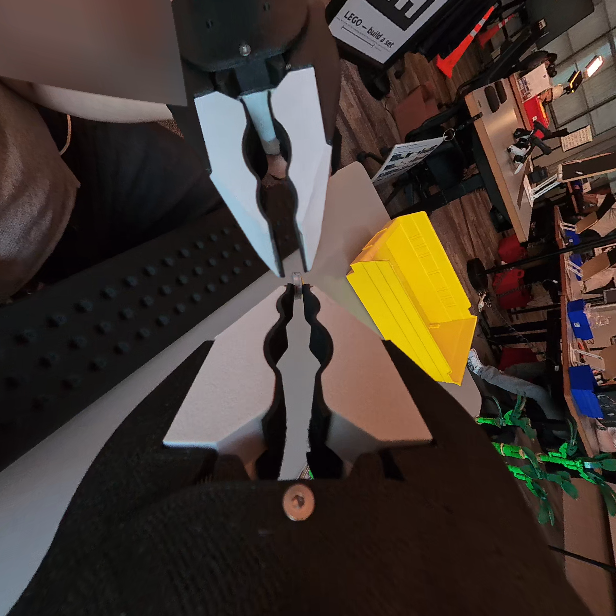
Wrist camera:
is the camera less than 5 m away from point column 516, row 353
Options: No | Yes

Yes

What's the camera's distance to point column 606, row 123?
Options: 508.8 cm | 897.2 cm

508.8 cm

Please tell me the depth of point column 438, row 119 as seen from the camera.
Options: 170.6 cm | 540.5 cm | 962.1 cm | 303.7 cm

170.6 cm

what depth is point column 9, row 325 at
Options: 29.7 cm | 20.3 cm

20.3 cm

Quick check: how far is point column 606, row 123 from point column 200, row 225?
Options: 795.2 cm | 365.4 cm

795.2 cm

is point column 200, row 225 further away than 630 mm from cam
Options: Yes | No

No

